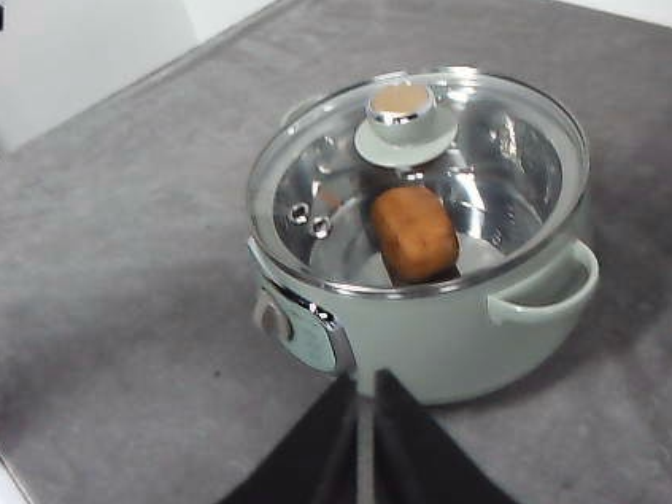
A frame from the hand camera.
Q: Which one is more distant from the lens: the spot at pixel 431,329 or the spot at pixel 96,404?
A) the spot at pixel 96,404
B) the spot at pixel 431,329
A: A
Q: Is the spot at pixel 154,387 nearer to the camera than the spot at pixel 496,498, or the other way round?
A) the spot at pixel 154,387
B) the spot at pixel 496,498
A: B
Q: Order the spot at pixel 350,315 and the spot at pixel 645,127 by distance to the camera: which is closest?
A) the spot at pixel 645,127
B) the spot at pixel 350,315
A: B
Q: camera to the spot at pixel 146,59 distance pls
A) 1.641 meters
B) 2.986 meters
A: A
Q: Measure the spot at pixel 496,498 to the spot at pixel 146,59, straight line.
A) 7.155 meters
B) 1.691 meters
C) 3.478 meters
A: B
